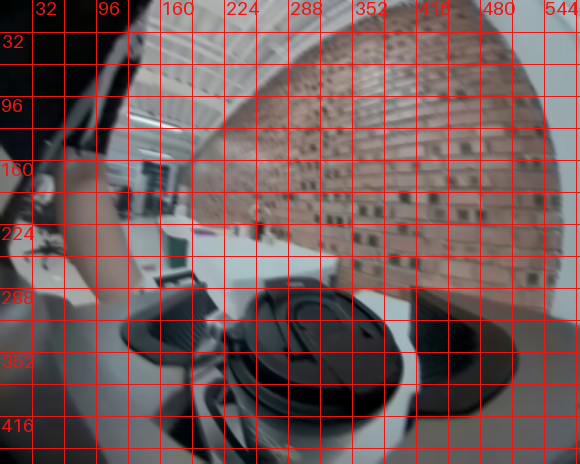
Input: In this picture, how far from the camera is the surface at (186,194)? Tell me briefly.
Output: 3998 mm.
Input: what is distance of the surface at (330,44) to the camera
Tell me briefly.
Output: The camera is 792 mm from the surface at (330,44).
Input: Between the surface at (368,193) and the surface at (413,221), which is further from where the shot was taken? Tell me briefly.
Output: The surface at (368,193) is the more distant one.
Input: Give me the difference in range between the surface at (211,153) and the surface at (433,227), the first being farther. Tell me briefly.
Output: The surface at (211,153) is 2236 mm farther back.
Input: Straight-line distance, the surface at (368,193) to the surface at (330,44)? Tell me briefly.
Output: About 1208 mm.
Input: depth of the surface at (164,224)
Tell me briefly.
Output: Approximately 2176 mm.
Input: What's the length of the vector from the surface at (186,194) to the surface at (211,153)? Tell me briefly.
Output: ~1836 mm
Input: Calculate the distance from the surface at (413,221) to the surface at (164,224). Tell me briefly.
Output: Just about 2765 mm.
